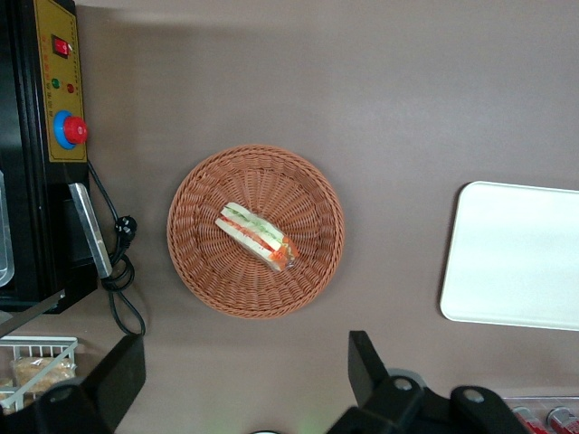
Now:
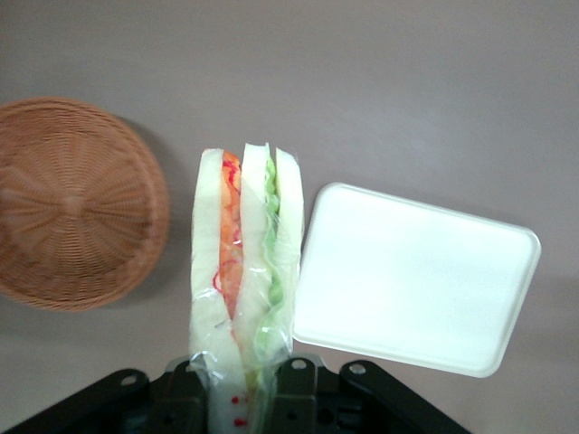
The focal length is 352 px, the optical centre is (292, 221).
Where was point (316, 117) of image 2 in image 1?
[450, 127]
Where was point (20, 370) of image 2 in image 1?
[221, 371]
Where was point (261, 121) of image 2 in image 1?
[403, 138]
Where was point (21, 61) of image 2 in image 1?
[204, 118]
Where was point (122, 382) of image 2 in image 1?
on the gripper
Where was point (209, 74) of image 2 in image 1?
[356, 104]
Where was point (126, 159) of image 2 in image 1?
[297, 186]
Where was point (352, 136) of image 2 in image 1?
[483, 139]
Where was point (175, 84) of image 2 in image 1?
[329, 117]
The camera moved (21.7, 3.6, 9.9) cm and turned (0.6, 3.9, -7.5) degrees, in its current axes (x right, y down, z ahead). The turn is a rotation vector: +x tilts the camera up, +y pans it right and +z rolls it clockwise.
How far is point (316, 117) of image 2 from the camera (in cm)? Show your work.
Same point in image 1: (450, 127)
Lens distortion: small
Without the rotation = (450, 127) rotated by (-0.6, -3.9, 7.5) degrees = (432, 153)
Disparity in x = 432 - 316 = 116 px
Pixels from centre = 432 - 292 = 140 px
Depth = (focal length * move right - pixels from centre * move ahead) / disparity = (352 * 21.7 - 140 * 9.9) / 116 = (7638.4 - 1386) / 116 = 6252.4 / 116 = 53.9 cm
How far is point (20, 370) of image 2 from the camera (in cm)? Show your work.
Same point in image 1: (221, 371)
Lens distortion: small
Without the rotation = (221, 371) rotated by (-0.6, -3.9, 7.5) degrees = (176, 366)
Disparity in x = 176 - 20 = 156 px
Pixels from centre = 176 - 292 = -116 px
Depth = (focal length * move right - pixels from centre * move ahead) / disparity = (352 * 21.7 - (-116) * 9.9) / 156 = (7638.4 - (-1148.4)) / 156 = 8786.8 / 156 = 56.3 cm
